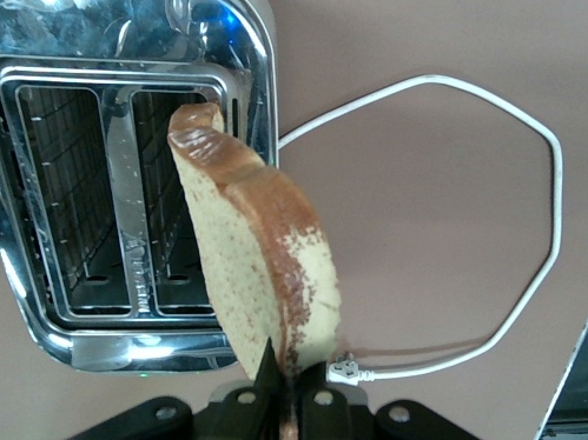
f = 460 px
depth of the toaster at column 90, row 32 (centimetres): 20.7
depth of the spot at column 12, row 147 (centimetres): 23.4
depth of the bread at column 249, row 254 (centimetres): 13.7
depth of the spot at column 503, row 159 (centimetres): 44.1
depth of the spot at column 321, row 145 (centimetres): 42.8
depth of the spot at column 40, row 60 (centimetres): 21.2
